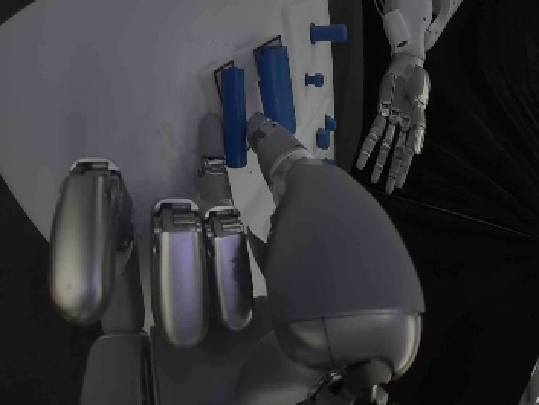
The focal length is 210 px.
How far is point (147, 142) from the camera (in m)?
0.107
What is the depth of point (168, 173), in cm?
12.2
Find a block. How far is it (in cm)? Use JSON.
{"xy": [271, 78], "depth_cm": 14.3}
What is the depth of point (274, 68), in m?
0.141
